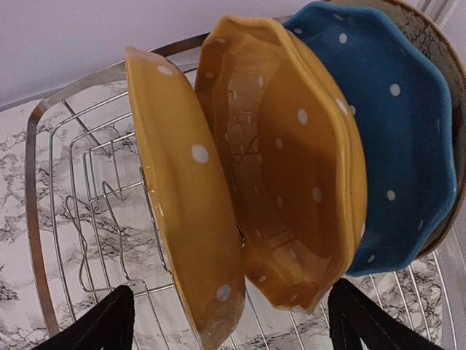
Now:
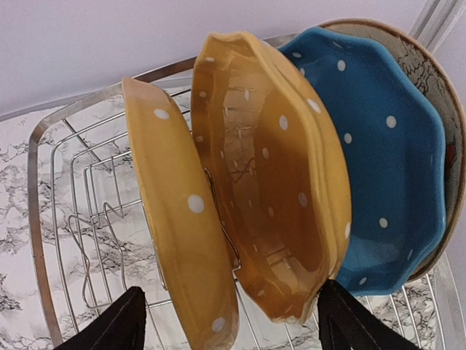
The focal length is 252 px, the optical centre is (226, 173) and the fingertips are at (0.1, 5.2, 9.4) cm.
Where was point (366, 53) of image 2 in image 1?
[367, 22]
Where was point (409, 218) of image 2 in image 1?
[418, 188]
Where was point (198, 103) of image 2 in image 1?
[203, 84]
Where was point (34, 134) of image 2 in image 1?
[33, 115]
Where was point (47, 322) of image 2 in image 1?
[44, 312]
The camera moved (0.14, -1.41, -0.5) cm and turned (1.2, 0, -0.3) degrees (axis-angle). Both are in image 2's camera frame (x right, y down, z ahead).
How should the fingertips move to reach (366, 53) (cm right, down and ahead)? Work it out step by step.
Same point in image 1: (367, 22)
Lens distortion: too large to triangulate
Depth ≈ 11.2 cm
Right of the camera ≈ 7.6 cm
Down from the camera ≈ -6.5 cm
From the fingertips = (right, down, depth) - fingertips = (7.6, -6.5, 11.2) - (0.1, 5.2, 9.4) = (7.5, -11.7, 1.8) cm
Would closing now pinch that exact spot? no
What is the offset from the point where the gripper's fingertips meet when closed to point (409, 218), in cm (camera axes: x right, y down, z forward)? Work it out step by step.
Same point in image 1: (418, 188)
Lens distortion: too large to triangulate
Depth ≈ 11.5 cm
Right of the camera ≈ 10.3 cm
Down from the camera ≈ 2.5 cm
From the fingertips = (right, down, depth) - fingertips = (10.3, 2.5, 11.5) - (0.1, 5.2, 9.4) = (10.2, -2.7, 2.1) cm
Would closing now pinch that exact spot? no
